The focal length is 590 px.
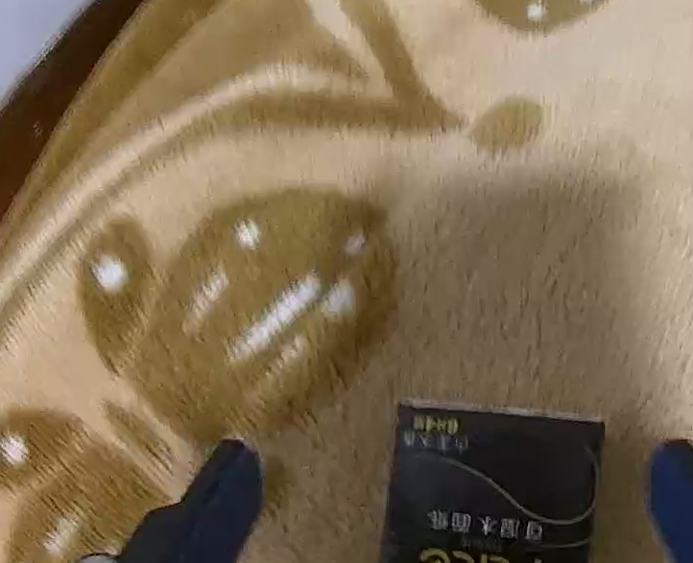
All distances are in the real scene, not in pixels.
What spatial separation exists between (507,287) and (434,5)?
0.381 feet

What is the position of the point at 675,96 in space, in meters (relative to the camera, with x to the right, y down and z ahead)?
(0.102, -0.060, 0.161)

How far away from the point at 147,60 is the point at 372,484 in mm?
273

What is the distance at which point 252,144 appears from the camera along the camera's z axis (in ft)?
0.649

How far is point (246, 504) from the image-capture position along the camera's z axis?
0.105 metres

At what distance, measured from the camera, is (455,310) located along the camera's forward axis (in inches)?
6.12

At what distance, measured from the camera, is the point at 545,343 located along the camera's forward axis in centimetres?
14.6

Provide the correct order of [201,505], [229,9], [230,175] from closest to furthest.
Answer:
[201,505]
[230,175]
[229,9]

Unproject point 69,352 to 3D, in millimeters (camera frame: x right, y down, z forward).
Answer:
(-97, 24, 189)

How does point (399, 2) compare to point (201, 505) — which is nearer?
point (201, 505)

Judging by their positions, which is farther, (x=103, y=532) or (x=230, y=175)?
(x=230, y=175)

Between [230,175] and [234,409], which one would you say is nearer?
[234,409]

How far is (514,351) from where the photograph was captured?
14.8cm

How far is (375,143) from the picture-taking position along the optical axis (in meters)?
0.187

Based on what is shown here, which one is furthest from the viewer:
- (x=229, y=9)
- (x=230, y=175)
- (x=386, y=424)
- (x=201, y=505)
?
(x=229, y=9)

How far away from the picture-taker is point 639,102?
16.3 cm

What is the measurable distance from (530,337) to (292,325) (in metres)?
0.067

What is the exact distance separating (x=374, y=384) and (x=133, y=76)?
253 millimetres

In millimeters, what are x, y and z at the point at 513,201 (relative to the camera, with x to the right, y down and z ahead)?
(47, -23, 161)

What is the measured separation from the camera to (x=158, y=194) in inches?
7.87

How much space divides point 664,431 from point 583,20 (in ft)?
0.465

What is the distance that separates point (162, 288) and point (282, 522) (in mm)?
85

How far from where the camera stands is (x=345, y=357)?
159 mm
